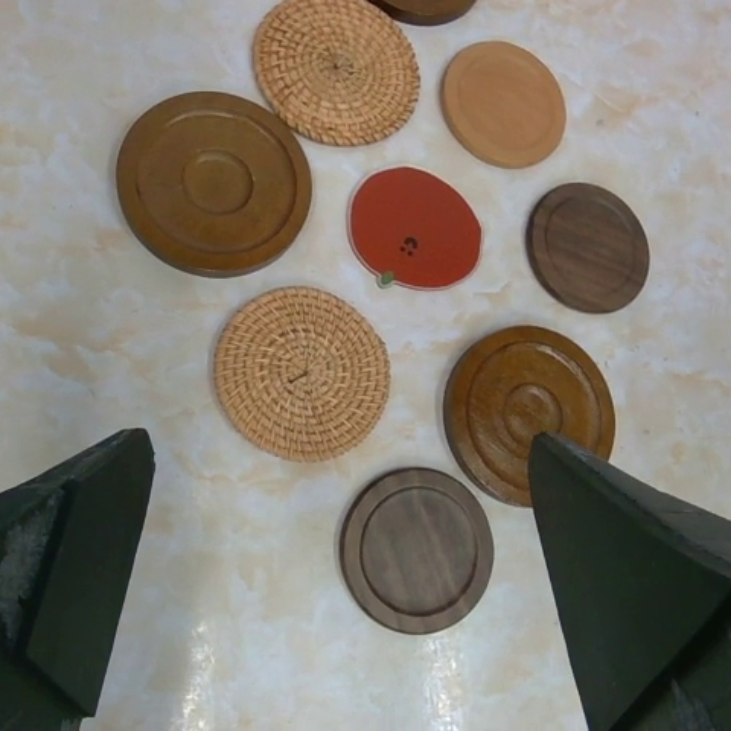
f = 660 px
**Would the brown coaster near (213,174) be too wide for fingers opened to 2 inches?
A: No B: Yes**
B

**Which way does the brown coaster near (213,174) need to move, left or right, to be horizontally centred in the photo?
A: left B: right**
B

